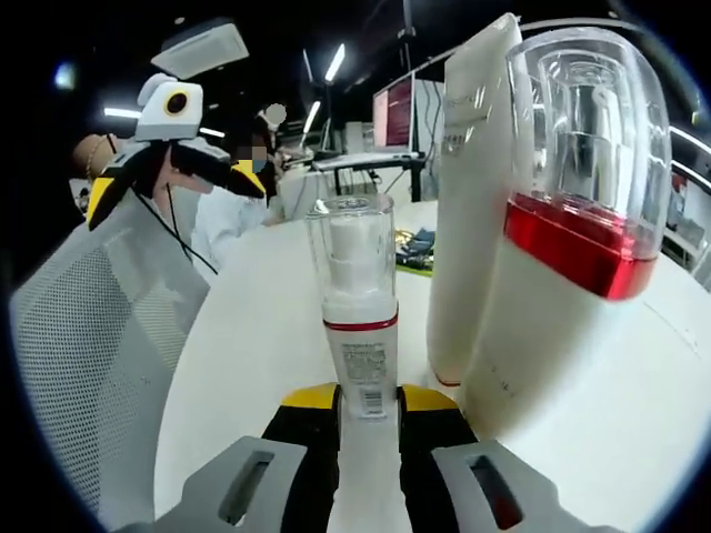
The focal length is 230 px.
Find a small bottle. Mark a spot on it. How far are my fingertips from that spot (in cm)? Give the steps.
Where the fingertips would meet: at (389, 371), depth: about 12.8 cm
Small bottle: at (351, 232), depth: about 6.6 cm
Ahead = object depth - fingertip depth = 6.6 - 12.8 = -6.2 cm
Right of the fingertips: about -1.7 cm
Down from the fingertips: about -6.8 cm
Straight-line distance = sqrt(ahead^2 + right^2 + down^2) = sqrt((-6.2)^2 + (-1.7)^2 + (-6.8)^2) = 9.4 cm
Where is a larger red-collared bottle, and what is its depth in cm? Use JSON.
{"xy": [563, 321], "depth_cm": 3.3}
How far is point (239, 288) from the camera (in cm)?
27.1
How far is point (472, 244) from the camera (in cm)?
7.3
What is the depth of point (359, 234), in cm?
6.7
